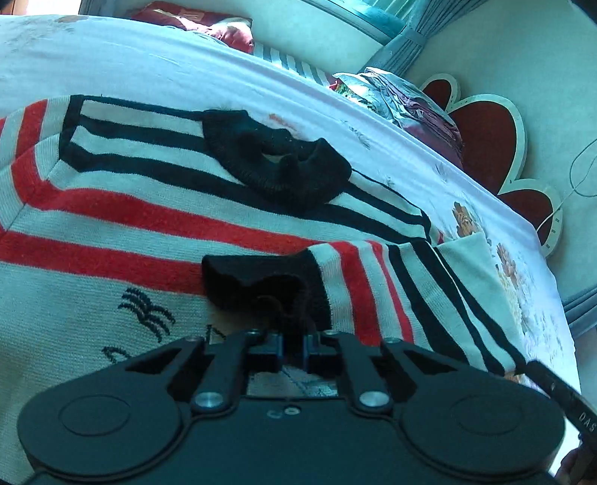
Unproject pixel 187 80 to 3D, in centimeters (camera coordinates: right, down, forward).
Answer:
(-12.2, -18.2, 25.6)

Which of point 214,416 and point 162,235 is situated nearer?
point 214,416

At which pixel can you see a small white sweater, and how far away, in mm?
[122,224], 138 mm

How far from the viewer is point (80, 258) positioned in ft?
0.371

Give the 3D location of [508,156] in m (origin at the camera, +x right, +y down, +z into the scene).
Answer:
(1.058, -0.446, 1.069)

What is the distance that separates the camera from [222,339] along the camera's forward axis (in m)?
0.136

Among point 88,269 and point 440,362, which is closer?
point 440,362

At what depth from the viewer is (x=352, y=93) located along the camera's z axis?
117.4cm

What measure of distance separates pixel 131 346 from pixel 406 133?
0.580 meters

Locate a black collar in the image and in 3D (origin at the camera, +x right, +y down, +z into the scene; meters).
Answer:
[276,167], at (-0.018, -0.064, 0.235)

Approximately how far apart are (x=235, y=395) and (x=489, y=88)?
77.78 inches

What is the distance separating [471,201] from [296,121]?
0.435 meters

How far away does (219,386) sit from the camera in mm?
63

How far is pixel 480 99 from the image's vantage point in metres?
1.230

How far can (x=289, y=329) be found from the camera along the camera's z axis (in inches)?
5.56

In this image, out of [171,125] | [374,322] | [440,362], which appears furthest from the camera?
[171,125]

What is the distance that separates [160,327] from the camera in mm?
124

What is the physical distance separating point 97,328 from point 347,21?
1964 millimetres

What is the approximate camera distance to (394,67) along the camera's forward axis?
1.529 metres
